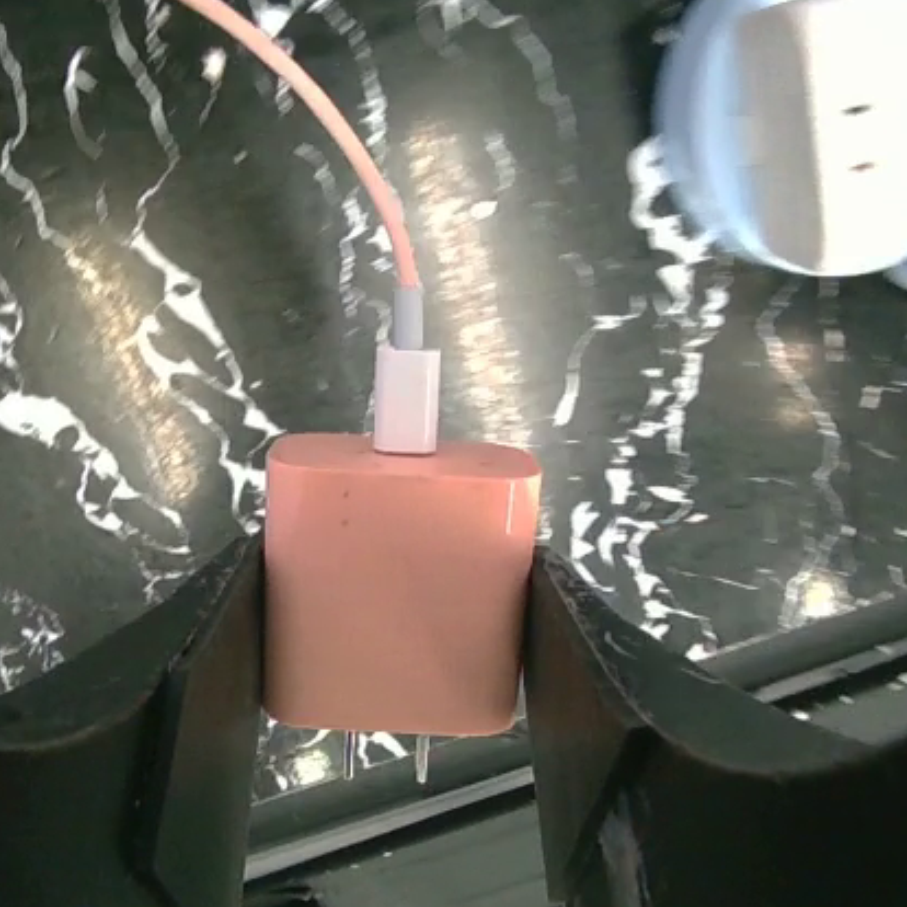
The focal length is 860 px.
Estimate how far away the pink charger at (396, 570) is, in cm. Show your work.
Actual size ≈ 5.9 cm
Edges: (386, 731), (412, 350)
Apparent size = sqrt((412 - 386)^2 + (731 - 350)^2) = 382 px
Distance = focal length * actual size / apparent size = 860 * 5.9 / 382 = 13.3 cm
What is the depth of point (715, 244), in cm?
28.4
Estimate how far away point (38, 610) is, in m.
0.295
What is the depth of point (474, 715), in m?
0.131
